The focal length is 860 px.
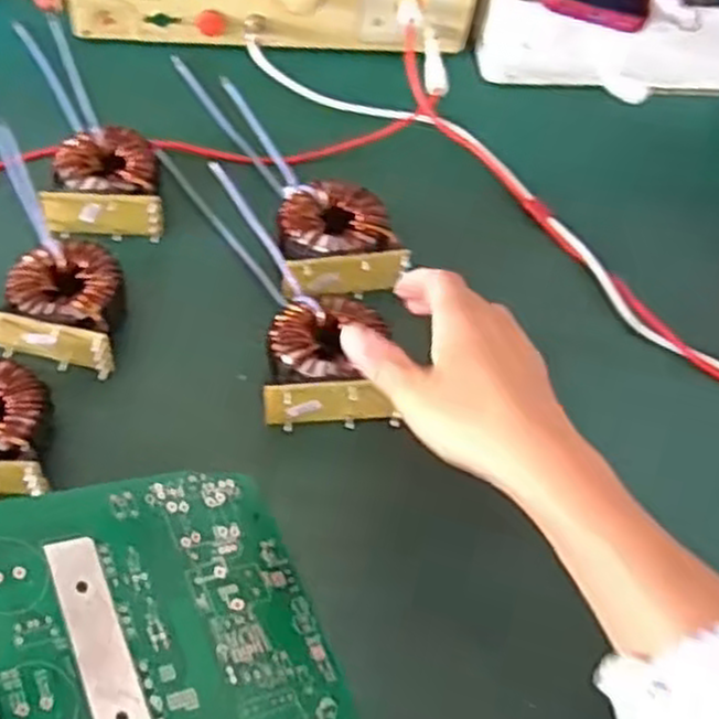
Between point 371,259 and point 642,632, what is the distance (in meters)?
0.268

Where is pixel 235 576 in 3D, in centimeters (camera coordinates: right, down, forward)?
(-6.3, 10.6, 41.9)

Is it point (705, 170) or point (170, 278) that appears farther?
point (705, 170)

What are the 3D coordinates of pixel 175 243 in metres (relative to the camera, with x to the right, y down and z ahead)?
(-0.126, -0.079, 0.565)

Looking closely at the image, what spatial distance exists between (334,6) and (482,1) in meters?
0.113

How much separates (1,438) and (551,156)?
18.97 inches

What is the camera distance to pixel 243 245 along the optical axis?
576 mm

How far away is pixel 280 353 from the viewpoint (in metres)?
0.485

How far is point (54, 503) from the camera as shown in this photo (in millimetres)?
395

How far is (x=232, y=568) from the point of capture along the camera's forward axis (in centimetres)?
42.1

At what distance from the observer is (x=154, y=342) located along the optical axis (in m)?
0.536

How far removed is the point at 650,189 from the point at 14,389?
1.630 feet

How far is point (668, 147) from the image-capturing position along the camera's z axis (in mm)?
696

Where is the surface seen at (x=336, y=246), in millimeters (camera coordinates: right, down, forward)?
(-17, -71, 537)

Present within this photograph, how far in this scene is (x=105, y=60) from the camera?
0.695m

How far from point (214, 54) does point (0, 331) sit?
0.340m

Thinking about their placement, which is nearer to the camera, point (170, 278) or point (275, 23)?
point (170, 278)

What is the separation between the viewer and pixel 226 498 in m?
0.445

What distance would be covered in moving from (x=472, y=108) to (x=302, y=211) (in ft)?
0.768

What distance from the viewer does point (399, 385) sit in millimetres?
411

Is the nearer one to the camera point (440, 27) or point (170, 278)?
point (170, 278)
